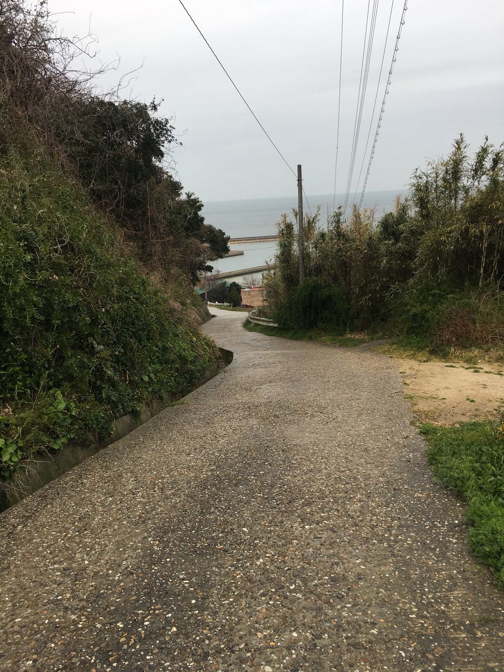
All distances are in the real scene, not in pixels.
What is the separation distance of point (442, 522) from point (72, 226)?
210 inches

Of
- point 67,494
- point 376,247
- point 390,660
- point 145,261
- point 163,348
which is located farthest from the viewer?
point 376,247

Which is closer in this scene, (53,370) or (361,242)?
(53,370)

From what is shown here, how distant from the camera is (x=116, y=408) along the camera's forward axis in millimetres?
5660

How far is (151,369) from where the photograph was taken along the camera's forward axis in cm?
675

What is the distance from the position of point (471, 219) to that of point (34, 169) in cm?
964

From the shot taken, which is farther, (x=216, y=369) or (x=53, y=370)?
(x=216, y=369)

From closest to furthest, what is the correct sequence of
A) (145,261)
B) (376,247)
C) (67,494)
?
(67,494), (145,261), (376,247)

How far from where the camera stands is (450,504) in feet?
12.2

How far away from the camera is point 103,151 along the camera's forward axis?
10172 mm

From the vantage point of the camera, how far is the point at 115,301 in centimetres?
612

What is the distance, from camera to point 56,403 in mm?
4582

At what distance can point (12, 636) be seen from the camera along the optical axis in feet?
8.18

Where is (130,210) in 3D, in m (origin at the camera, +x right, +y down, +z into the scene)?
(-2.91, -3.02, 11.15)

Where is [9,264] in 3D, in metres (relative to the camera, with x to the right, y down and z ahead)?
(-2.37, -0.69, 4.52)

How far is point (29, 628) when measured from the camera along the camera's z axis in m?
2.55

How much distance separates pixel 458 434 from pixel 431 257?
8159 millimetres

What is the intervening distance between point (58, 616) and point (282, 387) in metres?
5.90

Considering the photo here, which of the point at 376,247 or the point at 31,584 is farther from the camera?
the point at 376,247

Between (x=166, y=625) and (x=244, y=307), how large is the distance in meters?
52.0

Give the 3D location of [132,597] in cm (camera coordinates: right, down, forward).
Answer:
(-72, 156, 277)

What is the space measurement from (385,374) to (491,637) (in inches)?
266

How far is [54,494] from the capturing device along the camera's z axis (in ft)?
13.5
